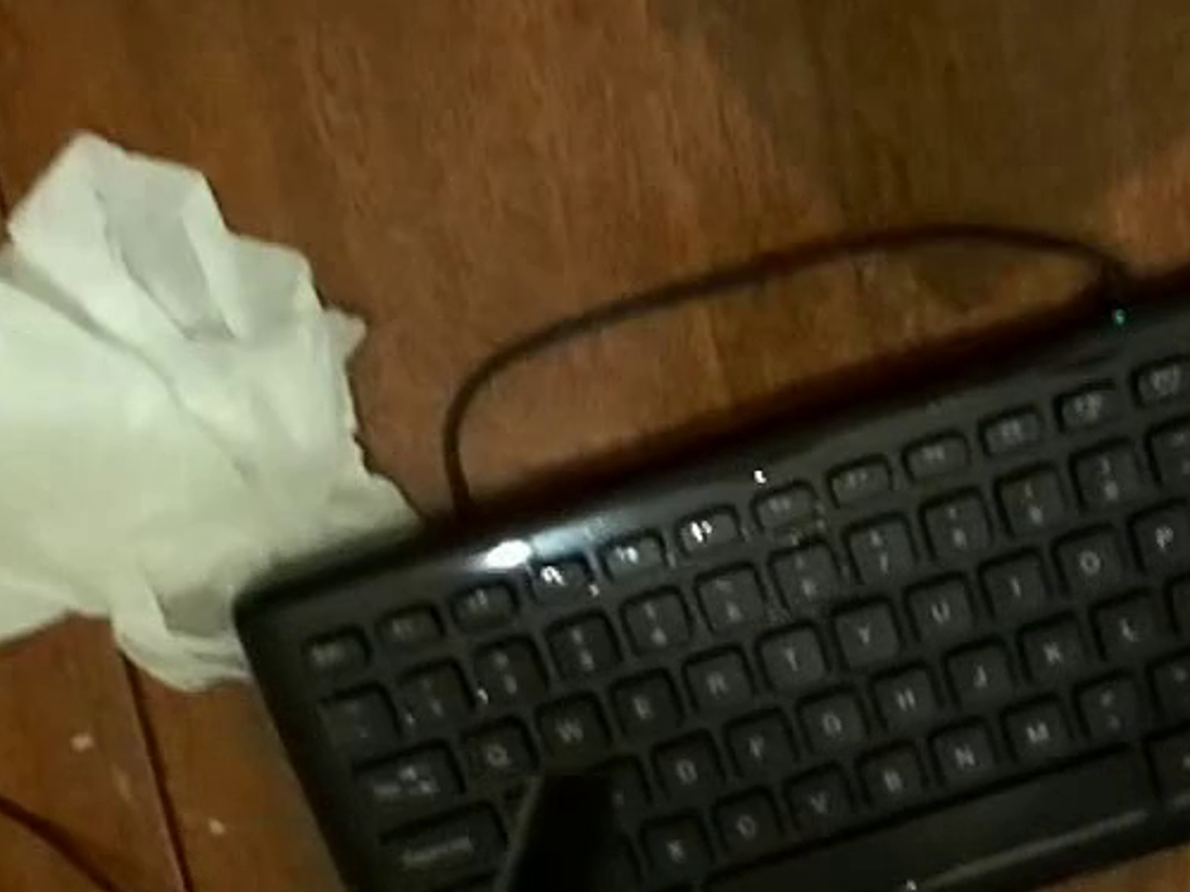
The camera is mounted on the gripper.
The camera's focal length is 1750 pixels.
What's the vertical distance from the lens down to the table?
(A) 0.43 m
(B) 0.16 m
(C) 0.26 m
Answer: (A) 0.43 m
